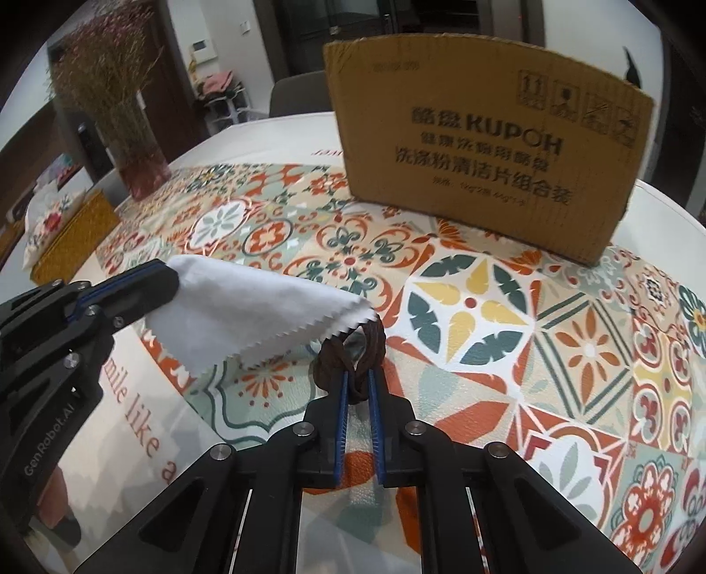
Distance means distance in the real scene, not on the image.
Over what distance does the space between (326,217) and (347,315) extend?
0.140 m

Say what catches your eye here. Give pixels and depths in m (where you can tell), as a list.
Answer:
- counter (486, 283): 0.172 m
- yellow basket (73, 241)
- white cloth (260, 309): 0.129 m
- brown cord (353, 353)

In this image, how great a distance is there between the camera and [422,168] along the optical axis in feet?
0.613

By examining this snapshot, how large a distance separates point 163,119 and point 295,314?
2103 millimetres

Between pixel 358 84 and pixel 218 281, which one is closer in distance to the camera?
pixel 218 281

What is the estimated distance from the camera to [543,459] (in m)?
0.099

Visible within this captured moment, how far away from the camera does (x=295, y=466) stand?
2.54 inches

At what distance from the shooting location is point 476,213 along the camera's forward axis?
193mm

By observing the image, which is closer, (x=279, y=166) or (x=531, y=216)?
(x=531, y=216)

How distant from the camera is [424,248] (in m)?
0.200

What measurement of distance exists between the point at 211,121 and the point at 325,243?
2.120 meters

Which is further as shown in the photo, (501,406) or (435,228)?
(435,228)

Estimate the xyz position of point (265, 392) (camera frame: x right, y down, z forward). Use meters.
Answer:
(-0.054, 0.052, 0.148)

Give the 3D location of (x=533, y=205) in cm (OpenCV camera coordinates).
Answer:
(12.7, -7.1, 15.7)

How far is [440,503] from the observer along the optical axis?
49mm

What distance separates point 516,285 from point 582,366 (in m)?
0.074

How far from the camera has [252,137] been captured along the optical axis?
51.5 centimetres

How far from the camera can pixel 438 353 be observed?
0.148 meters
